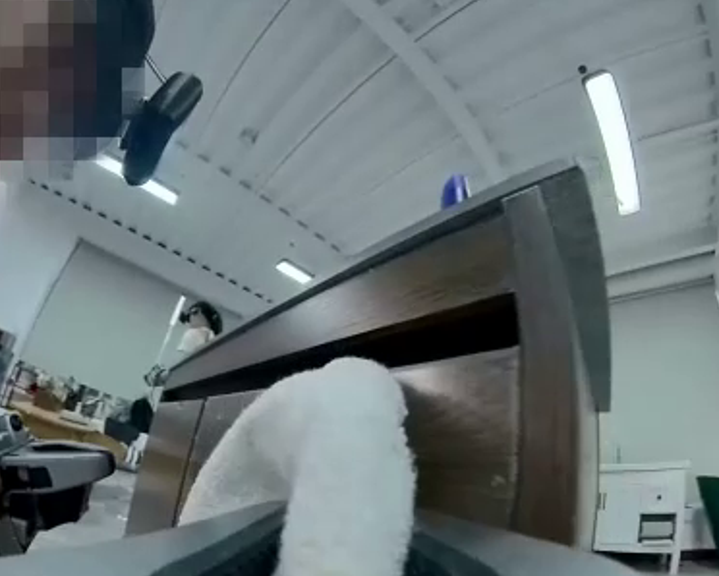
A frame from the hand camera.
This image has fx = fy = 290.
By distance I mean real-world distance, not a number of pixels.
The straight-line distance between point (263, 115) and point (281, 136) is twenty-four centimetres.
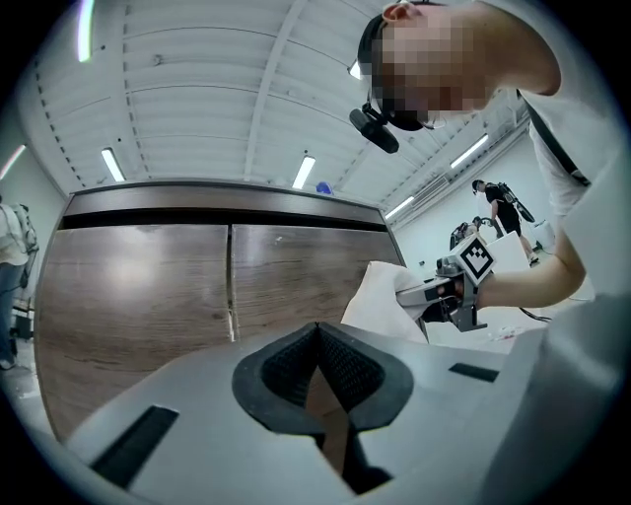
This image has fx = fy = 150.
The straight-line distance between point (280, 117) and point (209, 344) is two hundred sixty-five centimetres.
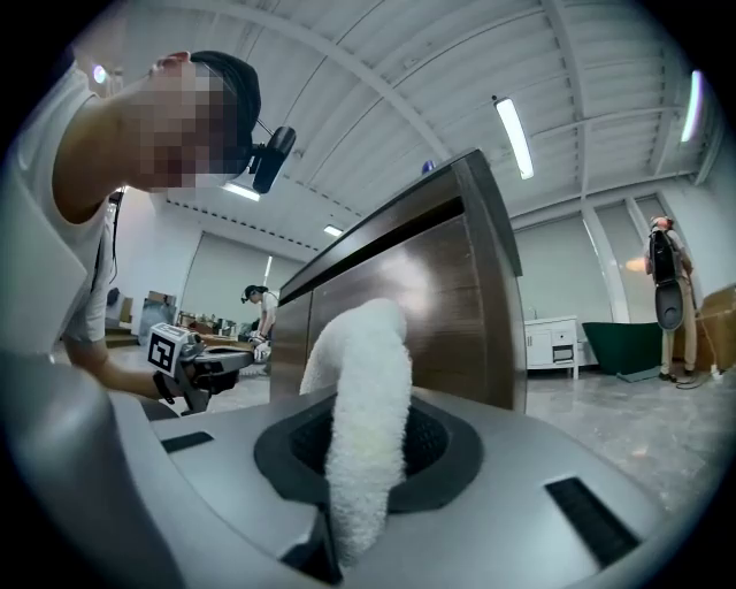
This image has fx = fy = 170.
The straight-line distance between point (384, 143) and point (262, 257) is three hundred eighty-five centimetres.
